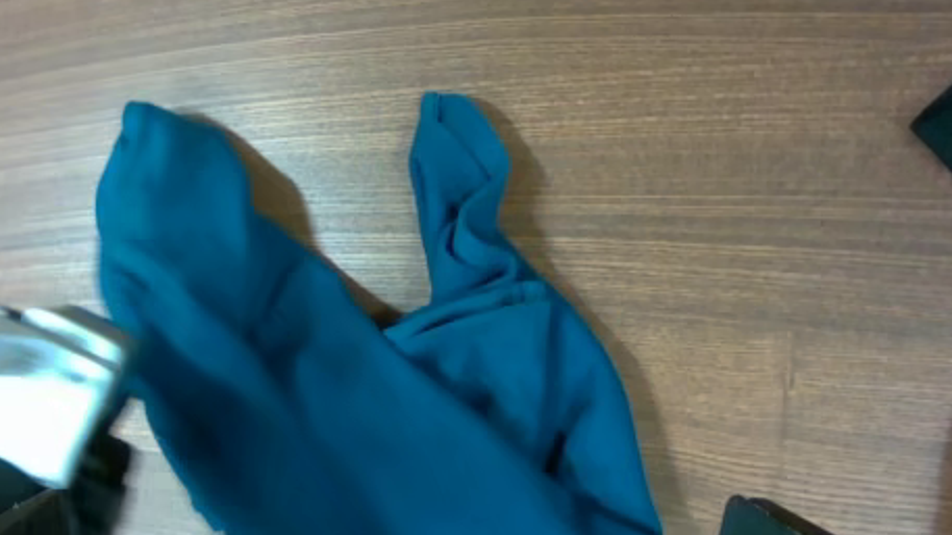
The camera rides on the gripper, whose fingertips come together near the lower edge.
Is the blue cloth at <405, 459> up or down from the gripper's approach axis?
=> down
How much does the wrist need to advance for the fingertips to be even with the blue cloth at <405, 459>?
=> ~23.6 cm
